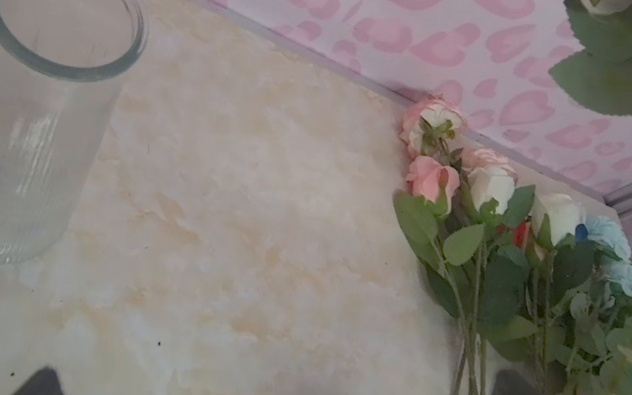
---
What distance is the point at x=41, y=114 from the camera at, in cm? Its depth is about 20.8 cm.
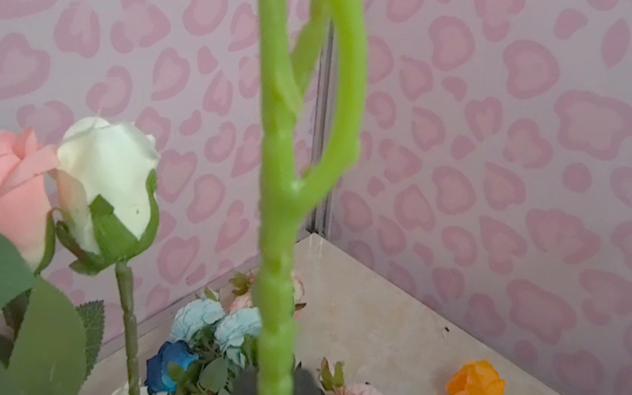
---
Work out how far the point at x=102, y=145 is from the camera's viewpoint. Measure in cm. I'd estimate 20.7 cm.
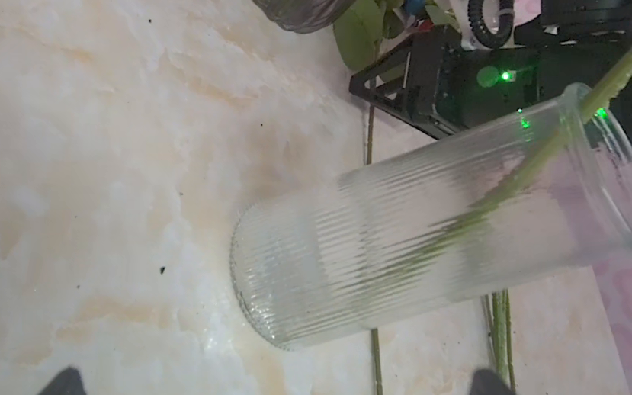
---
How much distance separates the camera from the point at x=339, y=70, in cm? Looks like 46.2 cm.
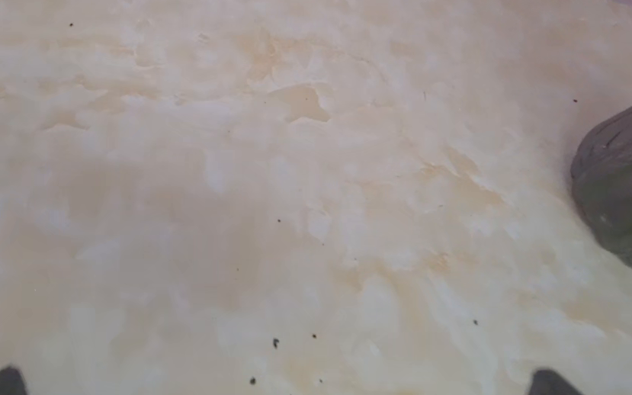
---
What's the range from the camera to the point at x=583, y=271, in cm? About 34.3 cm.
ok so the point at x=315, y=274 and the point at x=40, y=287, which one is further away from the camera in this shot the point at x=315, y=274
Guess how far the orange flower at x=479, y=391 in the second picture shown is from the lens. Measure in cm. 64.6 cm from the camera.
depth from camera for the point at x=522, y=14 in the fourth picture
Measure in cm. Looks like 43.8 cm.
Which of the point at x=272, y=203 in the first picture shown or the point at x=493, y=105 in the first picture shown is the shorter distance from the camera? It's the point at x=272, y=203 in the first picture shown.
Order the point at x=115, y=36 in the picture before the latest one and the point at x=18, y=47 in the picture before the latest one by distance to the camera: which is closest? The point at x=18, y=47 in the picture before the latest one, by the look of it.
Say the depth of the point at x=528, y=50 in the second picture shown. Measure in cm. Approximately 65.4 cm.
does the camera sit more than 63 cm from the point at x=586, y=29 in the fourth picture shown Nope
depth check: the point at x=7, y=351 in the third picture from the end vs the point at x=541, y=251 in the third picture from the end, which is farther That's the point at x=541, y=251 in the third picture from the end.
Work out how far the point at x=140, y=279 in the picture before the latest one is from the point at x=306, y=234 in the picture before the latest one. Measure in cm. 8.8 cm
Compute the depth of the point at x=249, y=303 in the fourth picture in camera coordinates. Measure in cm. Maybe 27.6 cm.
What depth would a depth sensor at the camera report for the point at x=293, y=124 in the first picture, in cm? Roughly 53.6 cm from the viewpoint.
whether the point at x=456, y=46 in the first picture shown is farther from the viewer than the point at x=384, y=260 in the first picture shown Yep
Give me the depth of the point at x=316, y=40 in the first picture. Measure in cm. 61.3 cm.
